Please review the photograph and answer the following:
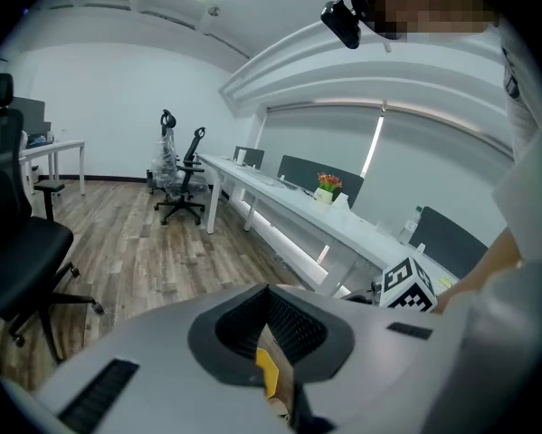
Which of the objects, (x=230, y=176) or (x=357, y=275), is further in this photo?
(x=357, y=275)

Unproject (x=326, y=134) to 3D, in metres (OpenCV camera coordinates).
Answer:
(0.588, -0.870, 1.274)

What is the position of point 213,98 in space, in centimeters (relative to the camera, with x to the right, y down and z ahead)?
(-106.6, -224.6, 197.6)

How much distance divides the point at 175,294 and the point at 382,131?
1979 mm

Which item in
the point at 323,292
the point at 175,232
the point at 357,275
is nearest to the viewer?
the point at 323,292

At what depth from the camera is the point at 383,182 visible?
0.92 meters

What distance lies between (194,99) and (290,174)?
7.784 ft

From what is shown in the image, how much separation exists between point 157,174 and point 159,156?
18.5cm

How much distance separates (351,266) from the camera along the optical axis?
0.38 metres

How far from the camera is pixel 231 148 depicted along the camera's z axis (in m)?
2.63

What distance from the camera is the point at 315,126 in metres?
1.37

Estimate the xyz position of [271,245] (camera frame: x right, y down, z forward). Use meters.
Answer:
(0.012, 0.341, 1.584)

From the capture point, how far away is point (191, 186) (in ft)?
4.25

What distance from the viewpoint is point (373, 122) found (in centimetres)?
91.6

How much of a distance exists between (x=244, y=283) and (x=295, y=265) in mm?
551

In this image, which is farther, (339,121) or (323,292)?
(339,121)

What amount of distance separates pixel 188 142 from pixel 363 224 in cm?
285.3

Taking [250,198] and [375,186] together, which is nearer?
[375,186]

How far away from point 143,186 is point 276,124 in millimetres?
2485

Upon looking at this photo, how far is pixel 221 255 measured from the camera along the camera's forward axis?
3.849ft

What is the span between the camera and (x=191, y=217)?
1.57 metres

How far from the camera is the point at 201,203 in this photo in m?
2.03

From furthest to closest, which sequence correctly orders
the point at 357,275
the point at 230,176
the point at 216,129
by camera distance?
the point at 216,129
the point at 357,275
the point at 230,176
